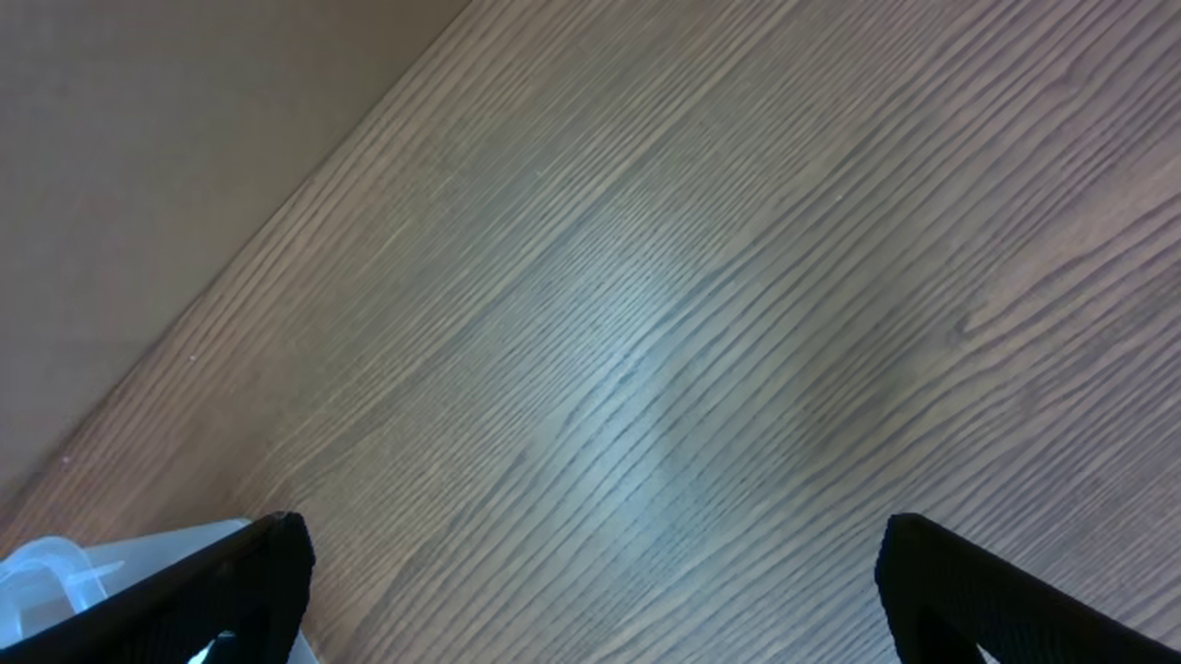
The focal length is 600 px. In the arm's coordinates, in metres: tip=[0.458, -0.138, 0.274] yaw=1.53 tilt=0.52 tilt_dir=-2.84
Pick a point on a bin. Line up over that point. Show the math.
Bin: pixel (76, 565)
Where the gripper would land: (672, 413)
Error right in the image ≈ -0.295 m
Error up in the image ≈ -0.075 m
Image right, in the arm's axes = (cos(yaw), sin(yaw)) = (cos(1.53), sin(1.53)) = (0.041, 0.999)
Image up, in the arm's axes = (-sin(yaw), cos(yaw)) = (-0.999, 0.041)
Move = error right * image right + error up * image up = -0.295 * (0.041, 0.999) + (-0.075) * (-0.999, 0.041) = (0.063, -0.298) m
Target = tip + move = (0.458, -0.138) + (0.063, -0.298) = (0.521, -0.436) m
Distance to move = sqrt(0.063^2 + (-0.298)^2) = 0.305 m
Lined up before moving (within 0.02 m)? 0.305 >= 0.02, so no
